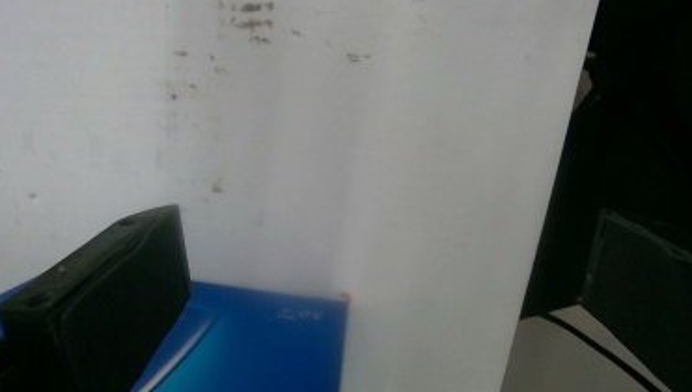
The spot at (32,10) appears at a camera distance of 0.29 m.
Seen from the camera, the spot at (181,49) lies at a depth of 0.30 m.
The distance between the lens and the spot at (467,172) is 0.31 m.
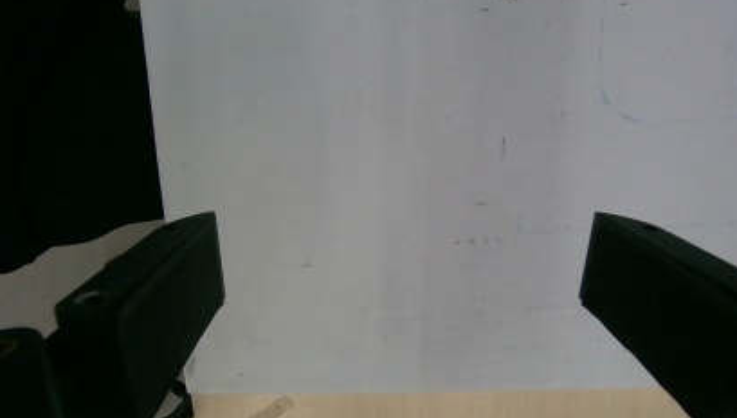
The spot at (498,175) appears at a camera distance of 0.27 m.
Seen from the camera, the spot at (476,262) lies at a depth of 0.28 m.
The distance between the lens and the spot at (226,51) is 0.26 m.
